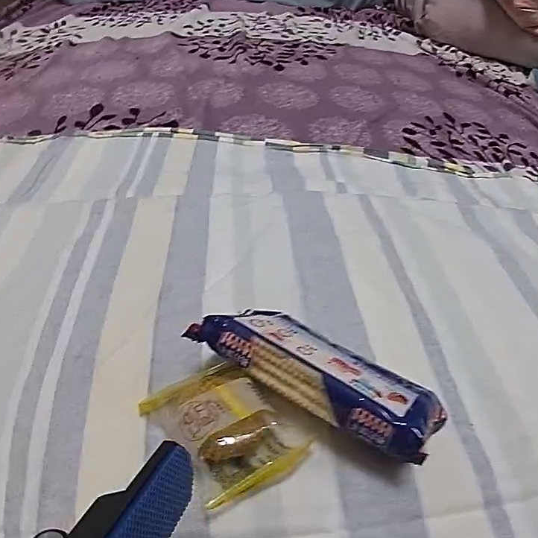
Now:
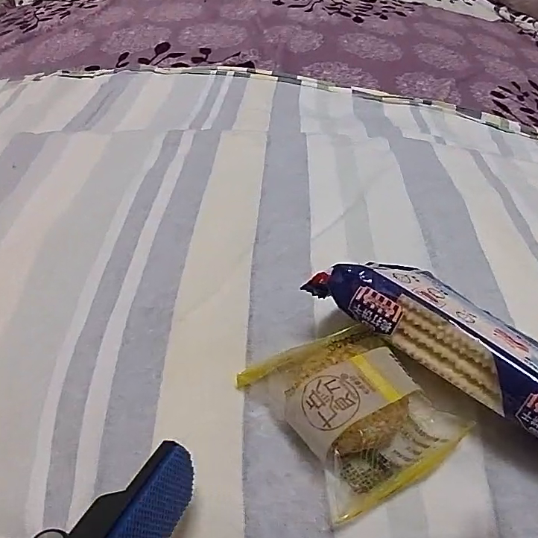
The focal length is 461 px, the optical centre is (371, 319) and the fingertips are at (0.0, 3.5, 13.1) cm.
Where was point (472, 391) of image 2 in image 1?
[313, 408]
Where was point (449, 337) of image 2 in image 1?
[291, 367]
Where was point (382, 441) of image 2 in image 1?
[246, 450]
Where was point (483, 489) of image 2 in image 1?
[333, 487]
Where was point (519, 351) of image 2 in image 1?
[349, 374]
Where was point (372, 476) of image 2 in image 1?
[237, 477]
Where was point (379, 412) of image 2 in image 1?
[233, 426]
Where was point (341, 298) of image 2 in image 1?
[212, 342]
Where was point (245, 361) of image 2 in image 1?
[146, 394]
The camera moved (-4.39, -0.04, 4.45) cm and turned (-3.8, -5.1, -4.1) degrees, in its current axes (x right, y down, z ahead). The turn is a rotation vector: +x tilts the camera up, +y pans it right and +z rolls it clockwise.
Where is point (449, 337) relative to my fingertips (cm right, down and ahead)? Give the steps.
Same point in image 1: (291, 367)
Lens distortion: small
With the camera's turn undone = (291, 367) rotated by (3.8, 5.1, 4.1) degrees = (331, 332)
Shift in x = 331 - 449 = -118 px
Pixels from centre = 331 - 371 = -40 px
Depth = (focal length * move right - pixels from centre * move ahead) / shift = (461 * (-4.39) - (-40) * 4.45) / (-118) = (-2023.79 - (-178)) / (-118) = -1845.79 / (-118) = 15.6 cm
Right of the camera = (x - centre x) * depth / focal length = (449 - 371) * 15.6 / 461 = 2.6 cm
Down from the camera = (y - centre y) * depth / focal length = (337 - 319) * 15.6 / 461 = 0.6 cm
Offset = (right, down, depth) - fingertips = (2.6, 0.6, 15.6) - (0.0, 3.5, 13.1) = (2.6, -2.9, 2.5) cm
If I closed now, would that point be between the fingertips? no
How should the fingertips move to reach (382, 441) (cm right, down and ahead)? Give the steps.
Same point in image 1: (246, 450)
Lens distortion: too large to triangulate
Depth ~ 13.9 cm
Right of the camera = (x - centre x) * depth / focal length = (382 - 371) * 13.9 / 461 = 0.3 cm
Down from the camera = (y - centre y) * depth / focal length = (441 - 319) * 13.9 / 461 = 3.7 cm
Offset = (right, down, depth) - fingertips = (0.3, 3.7, 13.9) - (0.0, 3.5, 13.1) = (0.3, 0.2, 0.8) cm
If I closed now, would that point be between the fingertips? maybe
